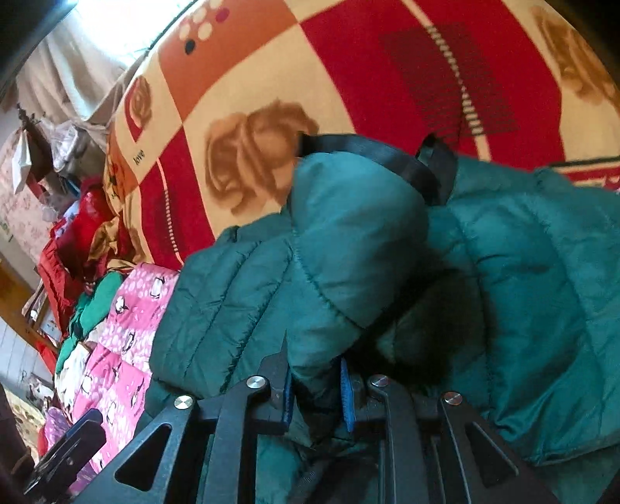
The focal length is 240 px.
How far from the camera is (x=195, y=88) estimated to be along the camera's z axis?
261 mm

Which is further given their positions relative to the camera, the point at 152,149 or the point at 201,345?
the point at 152,149

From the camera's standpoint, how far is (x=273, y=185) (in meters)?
0.283

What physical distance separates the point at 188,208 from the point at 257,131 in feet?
0.667

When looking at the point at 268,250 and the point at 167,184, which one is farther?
the point at 167,184

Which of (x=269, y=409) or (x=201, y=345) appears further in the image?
(x=201, y=345)

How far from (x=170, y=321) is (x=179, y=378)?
2.94 inches

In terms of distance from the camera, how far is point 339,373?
91mm

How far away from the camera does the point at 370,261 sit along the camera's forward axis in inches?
2.82

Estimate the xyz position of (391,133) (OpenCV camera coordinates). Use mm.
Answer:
(79, -142, 200)

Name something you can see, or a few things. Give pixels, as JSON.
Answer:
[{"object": "black collar strip", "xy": [371, 153]}]

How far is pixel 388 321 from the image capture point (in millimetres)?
105

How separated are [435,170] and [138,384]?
18.42 inches

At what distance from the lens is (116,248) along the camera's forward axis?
0.520 metres

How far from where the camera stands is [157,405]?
0.184 meters

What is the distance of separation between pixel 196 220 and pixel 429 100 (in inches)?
15.26

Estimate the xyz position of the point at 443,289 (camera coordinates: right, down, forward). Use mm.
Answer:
(69, 7, 111)

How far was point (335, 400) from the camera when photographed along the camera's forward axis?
0.302 ft
